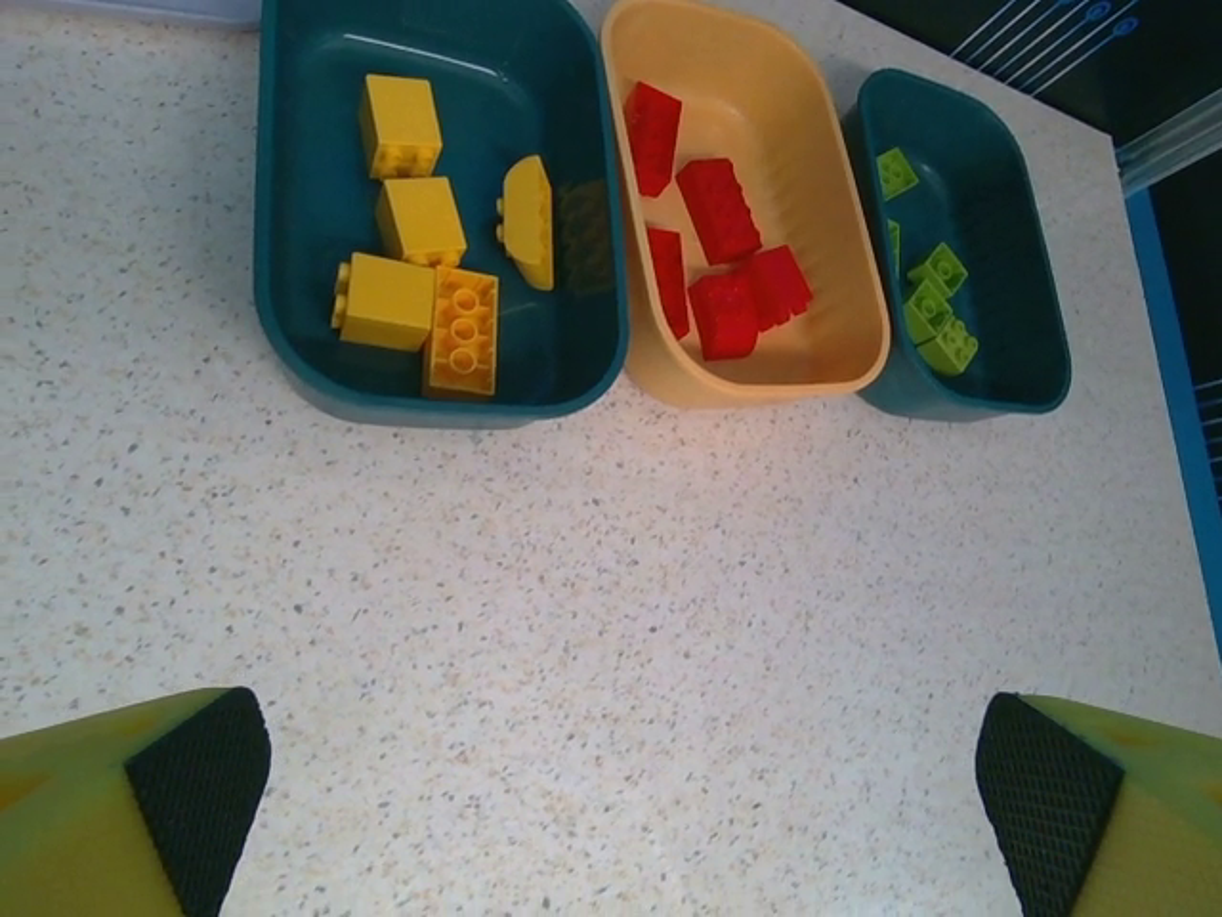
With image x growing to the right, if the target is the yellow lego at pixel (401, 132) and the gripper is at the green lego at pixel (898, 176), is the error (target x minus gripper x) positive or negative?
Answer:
negative
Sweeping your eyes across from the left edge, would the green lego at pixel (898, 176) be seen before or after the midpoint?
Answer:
after
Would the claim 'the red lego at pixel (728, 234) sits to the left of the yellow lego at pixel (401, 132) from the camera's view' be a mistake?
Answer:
yes
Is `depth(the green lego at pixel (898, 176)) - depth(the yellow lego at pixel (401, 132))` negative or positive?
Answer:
positive
